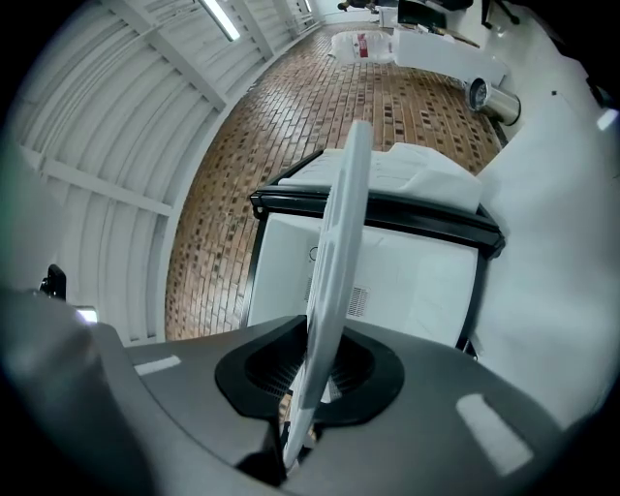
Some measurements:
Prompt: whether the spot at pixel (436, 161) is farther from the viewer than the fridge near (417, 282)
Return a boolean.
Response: False

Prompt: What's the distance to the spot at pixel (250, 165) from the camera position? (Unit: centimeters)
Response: 83.7

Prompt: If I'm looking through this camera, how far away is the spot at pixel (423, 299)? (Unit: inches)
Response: 12.5

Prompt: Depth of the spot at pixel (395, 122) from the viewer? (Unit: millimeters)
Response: 605

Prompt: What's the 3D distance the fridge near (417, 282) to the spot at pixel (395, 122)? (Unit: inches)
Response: 33.4

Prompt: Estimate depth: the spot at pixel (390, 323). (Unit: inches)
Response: 14.6

